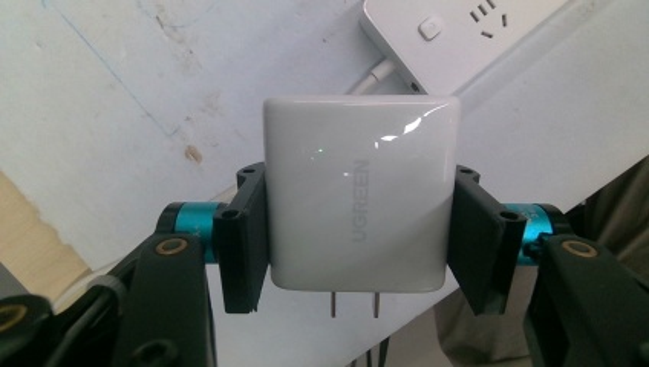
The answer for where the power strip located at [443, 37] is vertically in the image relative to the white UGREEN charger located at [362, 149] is up.
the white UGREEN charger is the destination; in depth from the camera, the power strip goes closer
